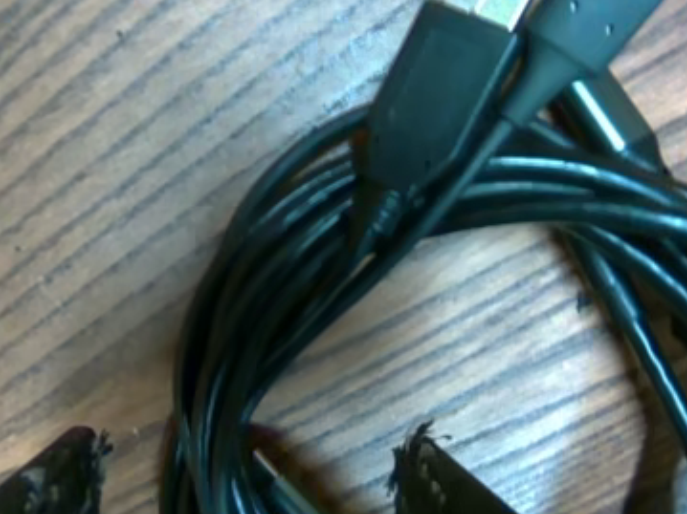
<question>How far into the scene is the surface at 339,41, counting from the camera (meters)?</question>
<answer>Approximately 0.127 meters.</answer>
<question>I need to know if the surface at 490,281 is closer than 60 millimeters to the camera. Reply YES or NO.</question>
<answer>NO.</answer>
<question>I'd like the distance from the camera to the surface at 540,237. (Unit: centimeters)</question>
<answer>Approximately 13.2 centimeters.</answer>
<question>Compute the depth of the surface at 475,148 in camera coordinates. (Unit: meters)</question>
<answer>Approximately 0.109 meters.</answer>
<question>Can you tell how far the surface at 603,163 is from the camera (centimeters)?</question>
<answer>Approximately 11.2 centimeters.</answer>
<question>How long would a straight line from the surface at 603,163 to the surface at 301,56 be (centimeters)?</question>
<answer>Approximately 6.0 centimeters.</answer>
